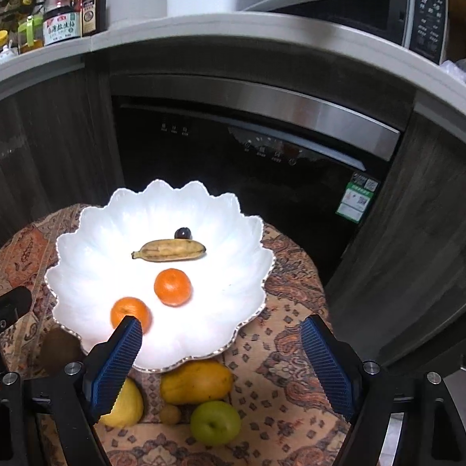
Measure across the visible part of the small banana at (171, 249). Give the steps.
Physical size ~ 10.9 cm
Edge pixels: (131, 252), (205, 247)
Size in pixels = sqrt((205 - 131)**2 + (252 - 247)**2) = 74 px
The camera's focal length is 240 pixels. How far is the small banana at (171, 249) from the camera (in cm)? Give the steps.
Distance = focal length * physical size / size in pixels = 240 * 10.9 / 74 = 35.4 cm
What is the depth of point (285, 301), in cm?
32.1
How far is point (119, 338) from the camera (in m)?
0.09
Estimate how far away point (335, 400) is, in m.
0.07
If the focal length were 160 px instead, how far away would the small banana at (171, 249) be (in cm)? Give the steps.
Distance = focal length * physical size / size in pixels = 160 * 10.9 / 74 = 23.6 cm
